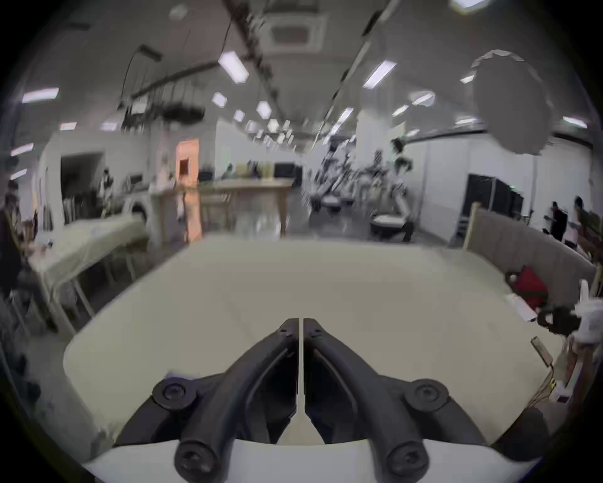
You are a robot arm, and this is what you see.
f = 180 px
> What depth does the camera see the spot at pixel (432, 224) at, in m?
about 2.633 m
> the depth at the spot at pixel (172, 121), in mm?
about 4165 mm
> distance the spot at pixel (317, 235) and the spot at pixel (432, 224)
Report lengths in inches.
about 82.4 in
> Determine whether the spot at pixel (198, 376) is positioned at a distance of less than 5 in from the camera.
nope
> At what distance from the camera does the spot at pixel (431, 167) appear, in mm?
about 2488 mm
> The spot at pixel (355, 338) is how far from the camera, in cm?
about 42.8 cm
